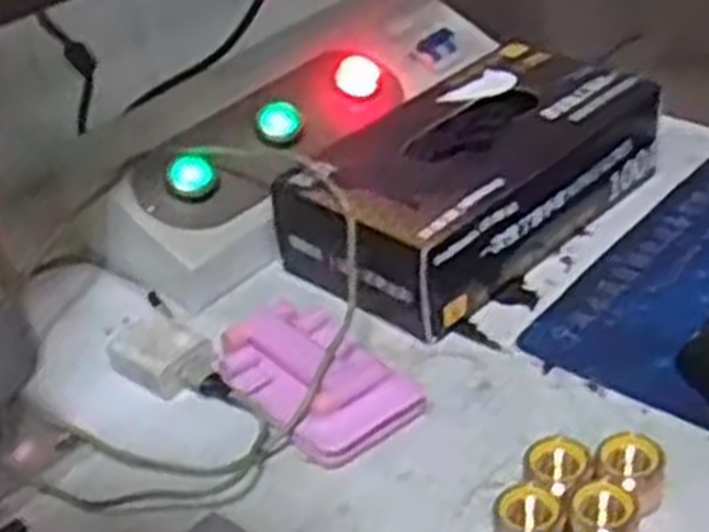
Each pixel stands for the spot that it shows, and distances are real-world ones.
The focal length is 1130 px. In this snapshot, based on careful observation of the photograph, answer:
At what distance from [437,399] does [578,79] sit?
25.1 centimetres

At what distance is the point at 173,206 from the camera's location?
664mm

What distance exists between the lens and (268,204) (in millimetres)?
661

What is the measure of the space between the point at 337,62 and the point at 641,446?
1.177ft

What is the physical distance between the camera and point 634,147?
69.3 centimetres

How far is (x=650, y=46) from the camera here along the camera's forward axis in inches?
48.14

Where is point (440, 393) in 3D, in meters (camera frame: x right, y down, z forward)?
(0.045, 0.066, 0.579)

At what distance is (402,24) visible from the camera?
2.754 ft

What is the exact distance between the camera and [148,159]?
2.222 feet

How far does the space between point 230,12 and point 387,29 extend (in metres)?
0.178

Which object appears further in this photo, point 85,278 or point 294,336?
point 85,278

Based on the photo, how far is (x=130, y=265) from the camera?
0.684 metres

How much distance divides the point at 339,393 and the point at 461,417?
0.063 metres

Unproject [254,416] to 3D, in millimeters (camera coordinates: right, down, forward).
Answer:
(-51, 77, 580)

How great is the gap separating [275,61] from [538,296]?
25.8 cm

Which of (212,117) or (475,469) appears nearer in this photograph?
(475,469)

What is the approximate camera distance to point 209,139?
72.1cm

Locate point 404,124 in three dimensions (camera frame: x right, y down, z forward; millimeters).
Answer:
(31, -86, 695)

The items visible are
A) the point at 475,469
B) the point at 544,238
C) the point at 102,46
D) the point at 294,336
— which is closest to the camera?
the point at 475,469

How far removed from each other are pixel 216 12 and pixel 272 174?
0.317 meters

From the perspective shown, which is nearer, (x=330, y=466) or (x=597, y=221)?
(x=330, y=466)

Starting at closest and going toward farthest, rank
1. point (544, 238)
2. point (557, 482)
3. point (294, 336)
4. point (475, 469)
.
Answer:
point (557, 482) < point (475, 469) < point (294, 336) < point (544, 238)

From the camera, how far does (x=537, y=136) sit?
2.181 ft
